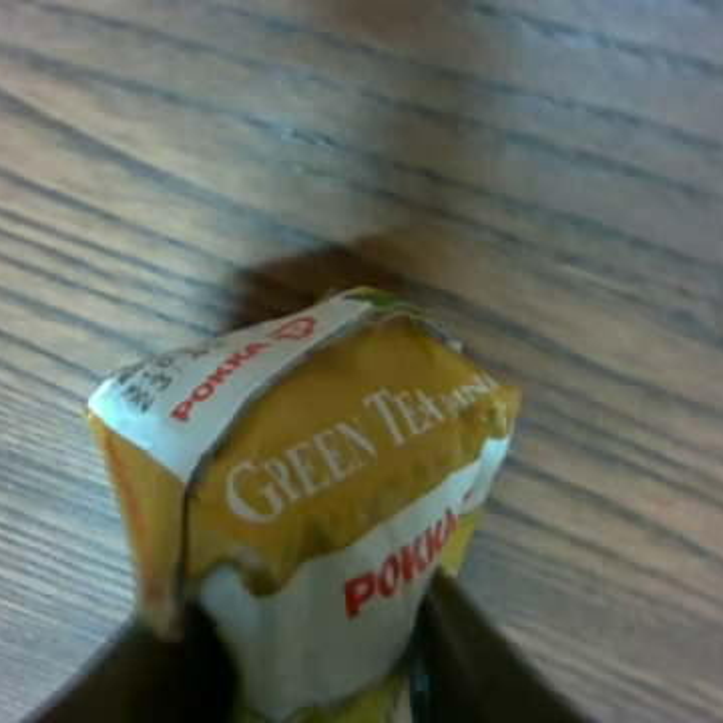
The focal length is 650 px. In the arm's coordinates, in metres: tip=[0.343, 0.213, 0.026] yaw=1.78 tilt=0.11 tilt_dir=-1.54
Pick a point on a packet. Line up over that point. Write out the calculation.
Packet: pixel (302, 438)
Going straight down, the gripper lands at: (326, 475)
Gap right in the image ≈ 0.001 m
Gap up in the image ≈ 0.032 m
Image right, in the arm's axes = (cos(yaw), sin(yaw)) = (cos(1.78), sin(1.78)) = (-0.208, 0.978)
Image up, in the arm's axes = (-sin(yaw), cos(yaw)) = (-0.978, -0.208)
Move = gap right * image right + gap up * image up = 0.001 * (-0.208, 0.978) + 0.032 * (-0.978, -0.208) = (-0.032, -0.006) m
Goal = tip + move = (0.343, 0.213) + (-0.032, -0.006) = (0.311, 0.207) m
Distance to move = sqrt((-0.032)^2 + (-0.006)^2) = 0.033 m
Lined up already (within 0.02 m)? 0.033 >= 0.02, so no
